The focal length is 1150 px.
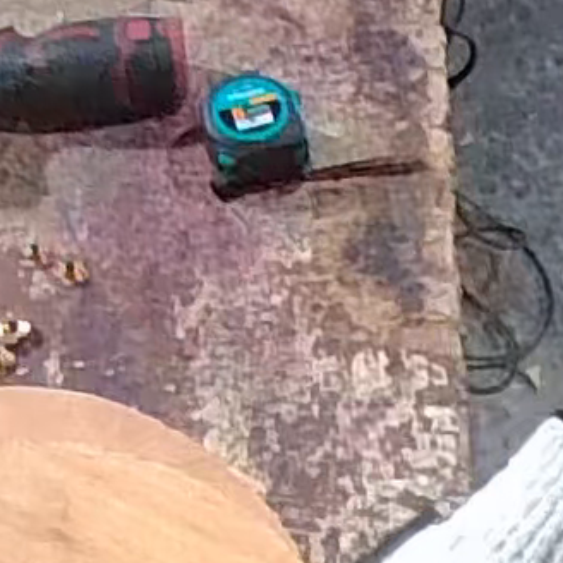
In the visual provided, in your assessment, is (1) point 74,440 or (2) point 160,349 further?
(2) point 160,349

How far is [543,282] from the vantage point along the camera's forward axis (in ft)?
4.86

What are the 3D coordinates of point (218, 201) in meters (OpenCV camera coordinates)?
(-0.038, -0.049, 0.700)

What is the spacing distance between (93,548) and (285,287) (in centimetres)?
21.0

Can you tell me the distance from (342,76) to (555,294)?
804mm

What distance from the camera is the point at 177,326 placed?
65.9cm

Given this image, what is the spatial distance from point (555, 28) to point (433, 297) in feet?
3.77

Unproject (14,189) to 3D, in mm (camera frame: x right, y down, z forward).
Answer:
(-164, -57, 713)

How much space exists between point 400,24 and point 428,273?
0.19 meters

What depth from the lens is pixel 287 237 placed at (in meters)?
0.69

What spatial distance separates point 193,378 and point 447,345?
0.14m

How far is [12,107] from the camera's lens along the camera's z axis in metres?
0.72

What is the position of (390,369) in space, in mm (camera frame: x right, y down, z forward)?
(60, 49, 639)

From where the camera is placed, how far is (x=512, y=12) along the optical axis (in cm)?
170.8

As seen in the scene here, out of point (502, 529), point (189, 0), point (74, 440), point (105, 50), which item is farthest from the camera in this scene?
point (189, 0)

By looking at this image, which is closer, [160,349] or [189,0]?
[160,349]

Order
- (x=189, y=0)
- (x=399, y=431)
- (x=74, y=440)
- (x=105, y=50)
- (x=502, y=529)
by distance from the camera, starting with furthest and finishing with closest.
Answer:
(x=189, y=0)
(x=105, y=50)
(x=399, y=431)
(x=74, y=440)
(x=502, y=529)

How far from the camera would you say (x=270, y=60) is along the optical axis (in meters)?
0.75

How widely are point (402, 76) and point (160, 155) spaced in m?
0.17

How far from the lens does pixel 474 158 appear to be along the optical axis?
159.3 centimetres

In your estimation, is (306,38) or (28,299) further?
(306,38)

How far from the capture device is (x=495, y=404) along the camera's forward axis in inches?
55.01

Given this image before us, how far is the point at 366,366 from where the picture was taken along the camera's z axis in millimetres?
640
